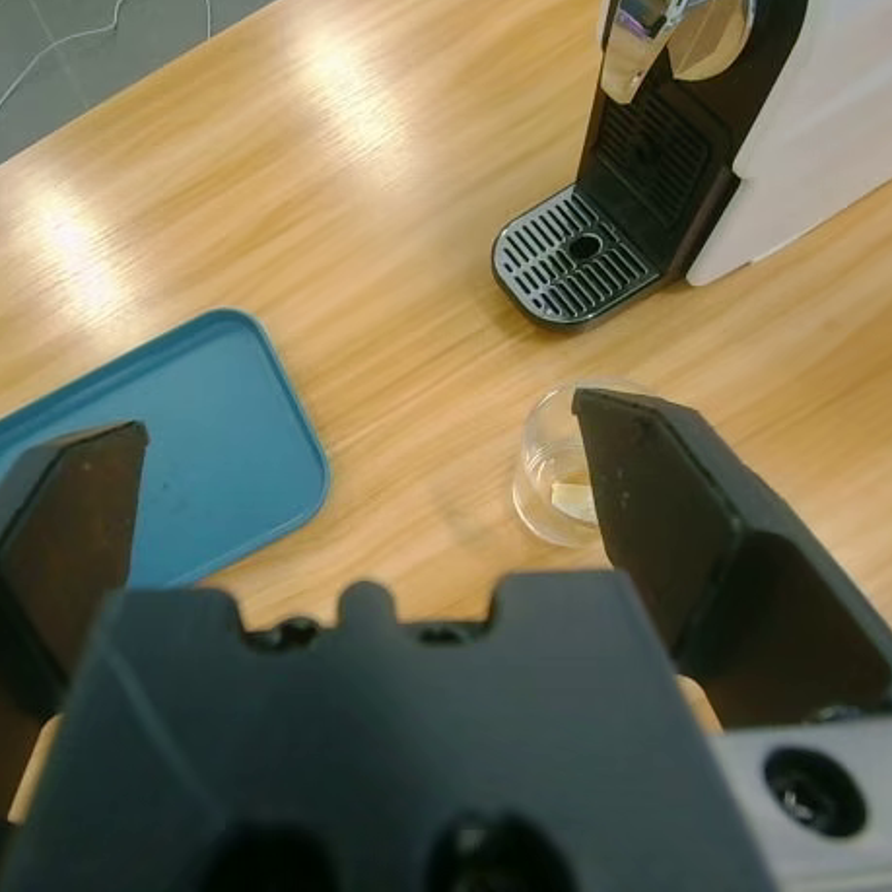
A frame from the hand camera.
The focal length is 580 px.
Input: Hey, how wide's the grille at <564, 261>?
Output: My estimate is 74 millimetres.
Input: What's the length of the vector from the blue tray at <236, 469> to the grille at <564, 261>?
Output: ~243 millimetres
Input: Range to the grille at <564, 261>?
Output: About 353 millimetres from the camera.
Input: Which is farther from the spot the photo was taken from, the coffee machine or the blue tray?
Output: The blue tray is further.
